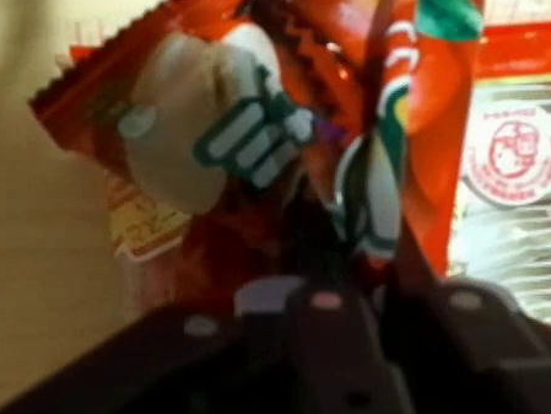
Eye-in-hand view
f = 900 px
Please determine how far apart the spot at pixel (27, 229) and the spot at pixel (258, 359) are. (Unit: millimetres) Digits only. 143
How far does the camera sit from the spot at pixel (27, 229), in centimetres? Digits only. 25.0
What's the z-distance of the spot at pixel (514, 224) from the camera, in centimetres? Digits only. 24.2
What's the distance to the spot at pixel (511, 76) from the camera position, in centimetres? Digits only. 24.5
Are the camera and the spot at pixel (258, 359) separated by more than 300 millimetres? No
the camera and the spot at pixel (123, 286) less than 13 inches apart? Yes
